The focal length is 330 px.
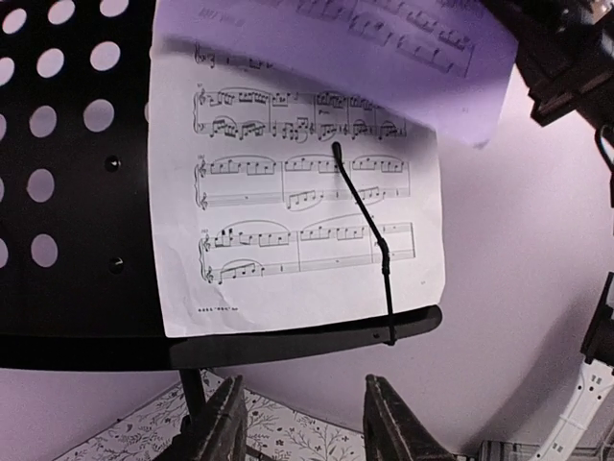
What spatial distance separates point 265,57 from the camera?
16.2 centimetres

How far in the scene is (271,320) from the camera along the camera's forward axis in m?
0.213

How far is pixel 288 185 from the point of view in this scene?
0.215 metres

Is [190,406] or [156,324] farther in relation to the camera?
[190,406]

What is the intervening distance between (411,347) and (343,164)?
0.470 meters

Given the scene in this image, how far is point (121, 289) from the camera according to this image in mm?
181

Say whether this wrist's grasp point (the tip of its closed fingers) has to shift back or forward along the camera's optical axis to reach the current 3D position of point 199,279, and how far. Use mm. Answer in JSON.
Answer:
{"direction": "forward", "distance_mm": 105}

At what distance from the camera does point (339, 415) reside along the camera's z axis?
659 millimetres

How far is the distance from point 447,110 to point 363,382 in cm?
61.0

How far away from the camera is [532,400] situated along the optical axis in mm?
470

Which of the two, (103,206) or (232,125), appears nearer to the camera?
(103,206)

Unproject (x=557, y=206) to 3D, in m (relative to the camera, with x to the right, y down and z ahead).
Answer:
(0.410, -0.032, 0.418)

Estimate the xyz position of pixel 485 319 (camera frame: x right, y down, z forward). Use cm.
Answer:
(31.8, 16.3, 49.7)

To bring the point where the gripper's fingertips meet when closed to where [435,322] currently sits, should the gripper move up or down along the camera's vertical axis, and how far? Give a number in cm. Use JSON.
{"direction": "down", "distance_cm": 2.3}

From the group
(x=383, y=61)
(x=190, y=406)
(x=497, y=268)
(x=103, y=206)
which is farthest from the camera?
(x=497, y=268)

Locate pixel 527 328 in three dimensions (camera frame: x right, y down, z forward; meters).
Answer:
(0.393, 0.181, 0.465)

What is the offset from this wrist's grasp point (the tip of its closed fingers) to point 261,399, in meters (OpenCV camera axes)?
(-0.102, 0.361, 0.610)

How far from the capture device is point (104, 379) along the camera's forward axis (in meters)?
0.557

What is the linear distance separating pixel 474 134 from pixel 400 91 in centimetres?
4.6

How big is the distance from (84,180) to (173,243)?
7.0 cm

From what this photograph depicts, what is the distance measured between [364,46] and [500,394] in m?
0.647

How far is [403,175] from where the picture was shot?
0.234 m

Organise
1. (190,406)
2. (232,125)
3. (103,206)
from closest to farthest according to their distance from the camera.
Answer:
(103,206) < (232,125) < (190,406)

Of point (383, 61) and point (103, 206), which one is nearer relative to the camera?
point (383, 61)

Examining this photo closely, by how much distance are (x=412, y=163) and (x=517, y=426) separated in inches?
25.14

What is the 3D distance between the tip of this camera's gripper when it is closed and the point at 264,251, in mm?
127

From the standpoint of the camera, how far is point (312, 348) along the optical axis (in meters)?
0.211
